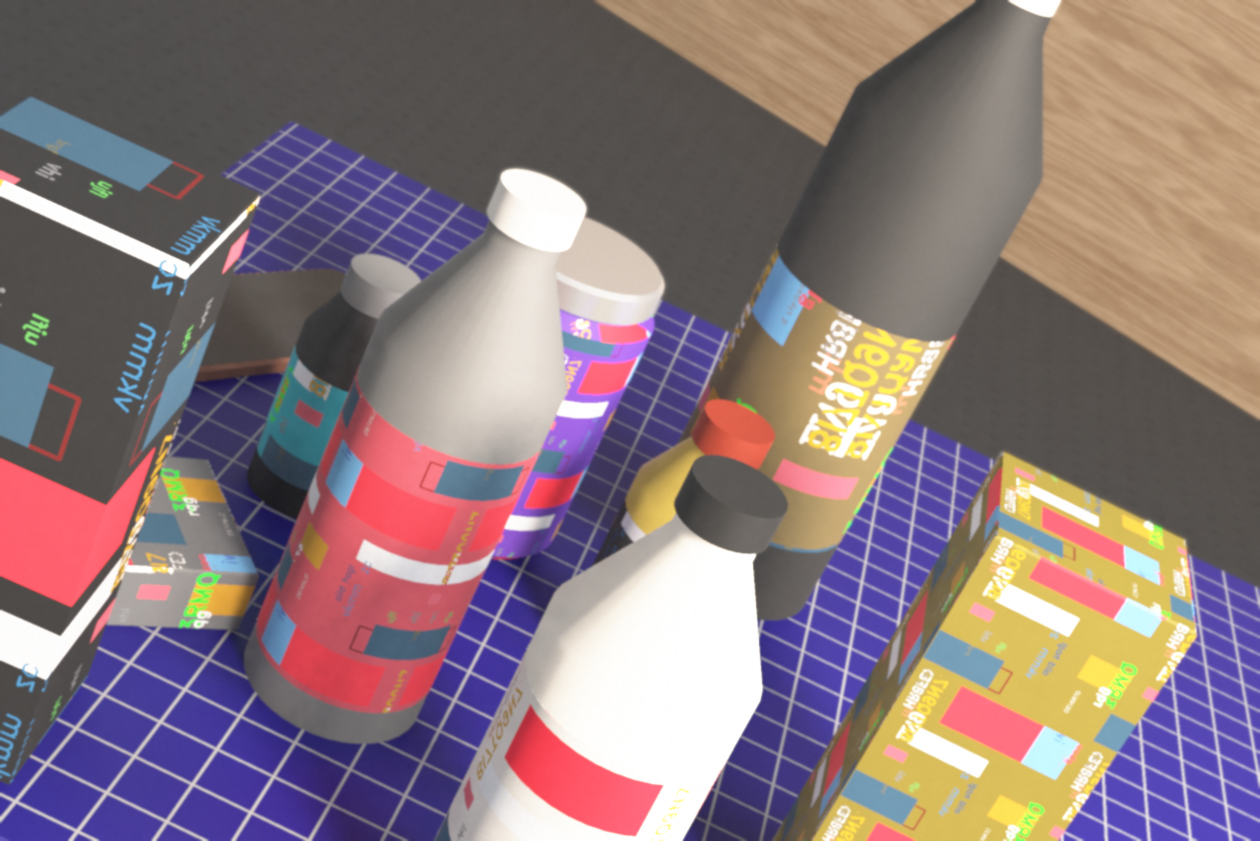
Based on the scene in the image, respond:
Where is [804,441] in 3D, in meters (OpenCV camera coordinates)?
(0.076, 0.009, 0.860)

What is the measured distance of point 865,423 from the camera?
85.9 centimetres

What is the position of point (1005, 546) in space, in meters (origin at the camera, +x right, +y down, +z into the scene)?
(0.119, 0.040, 0.628)

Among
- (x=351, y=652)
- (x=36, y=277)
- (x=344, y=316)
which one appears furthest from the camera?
(x=344, y=316)

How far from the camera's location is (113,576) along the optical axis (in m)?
0.649

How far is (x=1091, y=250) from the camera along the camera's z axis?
11.331 feet

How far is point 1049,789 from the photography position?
0.659m

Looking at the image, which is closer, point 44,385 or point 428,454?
point 44,385

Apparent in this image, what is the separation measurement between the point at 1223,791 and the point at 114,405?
60.5 cm

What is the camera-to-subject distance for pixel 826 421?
855 mm

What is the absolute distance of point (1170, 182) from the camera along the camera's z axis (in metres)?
3.359

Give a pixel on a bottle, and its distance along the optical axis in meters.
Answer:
[632, 679], 0.561 meters

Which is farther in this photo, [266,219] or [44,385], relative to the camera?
[266,219]

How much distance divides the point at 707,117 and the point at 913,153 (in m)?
2.757

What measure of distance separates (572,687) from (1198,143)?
9.742 feet

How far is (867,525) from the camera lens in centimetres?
103.4

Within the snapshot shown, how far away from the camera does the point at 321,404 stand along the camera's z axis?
2.621 ft

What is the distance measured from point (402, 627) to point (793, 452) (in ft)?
0.770
